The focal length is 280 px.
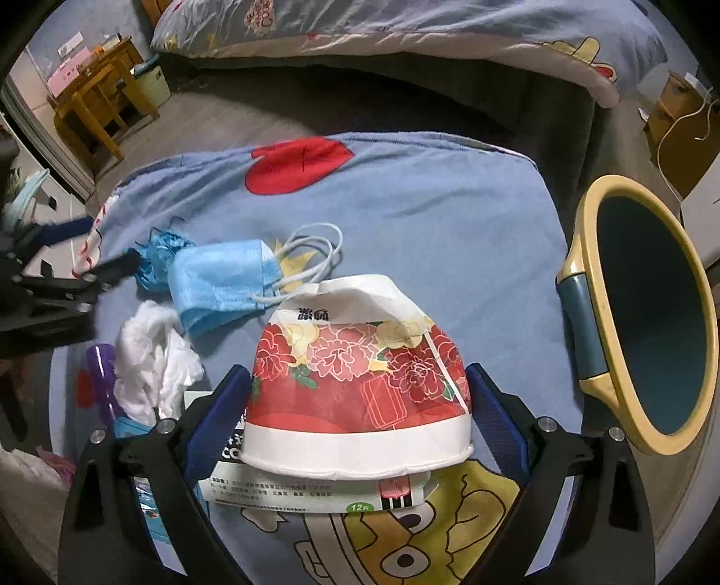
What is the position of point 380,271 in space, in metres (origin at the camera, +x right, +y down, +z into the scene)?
(0.015, -0.015, 0.174)

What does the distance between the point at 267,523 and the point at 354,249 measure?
0.623 feet

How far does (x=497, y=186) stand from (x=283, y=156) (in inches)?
6.98

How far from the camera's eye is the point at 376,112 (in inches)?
23.33

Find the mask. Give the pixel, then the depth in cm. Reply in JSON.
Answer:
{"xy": [221, 279], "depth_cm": 15.9}

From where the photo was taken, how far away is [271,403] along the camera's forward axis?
9.8 cm

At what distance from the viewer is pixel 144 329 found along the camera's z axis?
0.464ft

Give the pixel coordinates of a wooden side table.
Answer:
(99, 104)

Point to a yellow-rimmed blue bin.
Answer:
(648,315)

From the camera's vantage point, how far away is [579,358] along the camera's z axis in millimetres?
127

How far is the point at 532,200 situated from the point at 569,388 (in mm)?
146

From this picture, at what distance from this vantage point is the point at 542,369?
0.454 feet

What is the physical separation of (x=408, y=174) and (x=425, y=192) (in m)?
0.021

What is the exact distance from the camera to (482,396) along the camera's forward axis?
91 mm

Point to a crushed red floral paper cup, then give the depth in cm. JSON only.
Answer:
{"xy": [360, 378], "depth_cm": 10.2}

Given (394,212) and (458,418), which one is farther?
(394,212)

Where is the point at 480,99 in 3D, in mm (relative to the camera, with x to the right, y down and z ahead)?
(205, -321, 336)

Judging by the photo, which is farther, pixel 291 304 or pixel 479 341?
pixel 479 341

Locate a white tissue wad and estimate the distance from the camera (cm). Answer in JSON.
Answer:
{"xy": [152, 360], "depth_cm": 14.3}

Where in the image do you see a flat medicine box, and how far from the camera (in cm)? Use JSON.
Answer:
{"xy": [311, 490], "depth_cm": 11.2}

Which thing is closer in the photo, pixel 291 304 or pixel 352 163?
pixel 291 304

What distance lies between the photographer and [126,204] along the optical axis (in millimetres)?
217

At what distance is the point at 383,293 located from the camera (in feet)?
0.346
